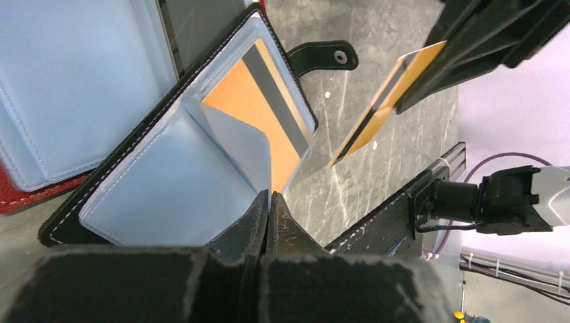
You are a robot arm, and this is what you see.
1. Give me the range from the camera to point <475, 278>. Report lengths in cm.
roughly 81.5 cm
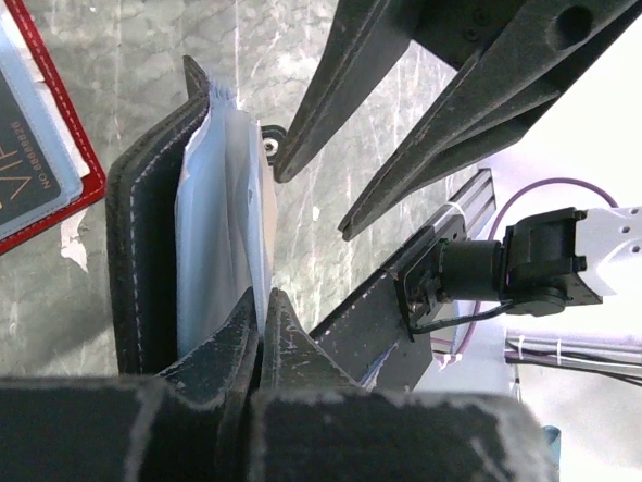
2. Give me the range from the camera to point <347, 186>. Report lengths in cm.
roughly 36.9 cm
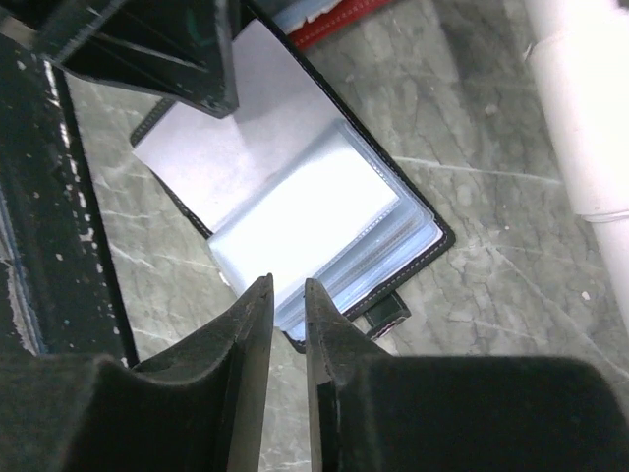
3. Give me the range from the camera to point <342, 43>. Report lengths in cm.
roughly 21.1 cm
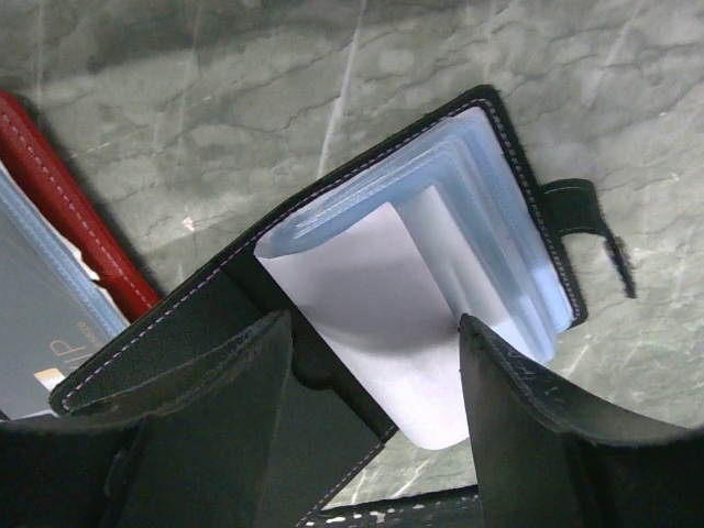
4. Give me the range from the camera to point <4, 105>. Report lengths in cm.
roughly 12.9 cm
